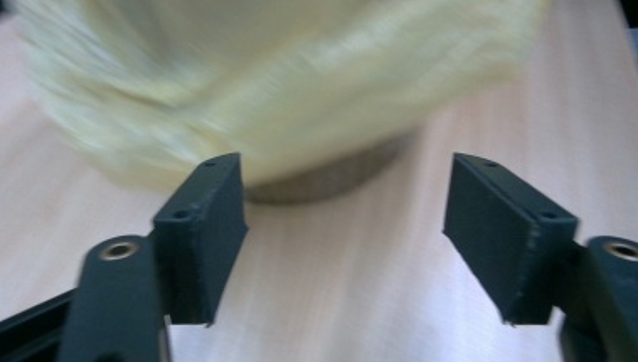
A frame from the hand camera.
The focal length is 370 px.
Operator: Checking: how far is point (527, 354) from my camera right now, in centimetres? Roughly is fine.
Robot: 16 cm
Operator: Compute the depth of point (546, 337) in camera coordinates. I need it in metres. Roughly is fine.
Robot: 0.17 m
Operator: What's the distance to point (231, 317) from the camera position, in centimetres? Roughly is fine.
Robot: 18 cm
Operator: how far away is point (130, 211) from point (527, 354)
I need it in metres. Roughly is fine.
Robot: 0.22 m
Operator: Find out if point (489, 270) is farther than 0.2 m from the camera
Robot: no
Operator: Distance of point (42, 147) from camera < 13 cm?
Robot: no
